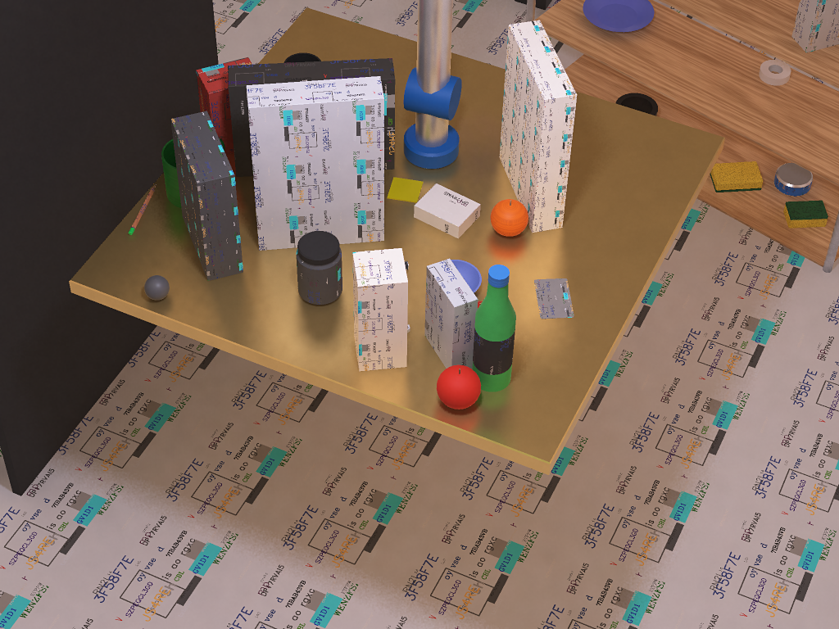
The distance from the camera to the box at (x=446, y=210) comes out to 9.1 feet.
The distance from the camera to the pencil at (x=142, y=210) comes out to 9.1 feet.
The distance from the camera to pixel (x=365, y=176) comes out to 8.7 feet.
The distance from the camera to pixel (x=270, y=190) comes out to 8.6 feet.
The distance from the camera to the card at (x=554, y=298) comes out to 8.7 feet.
The distance from the camera to pixel (x=232, y=429) comes out to 11.0 feet.
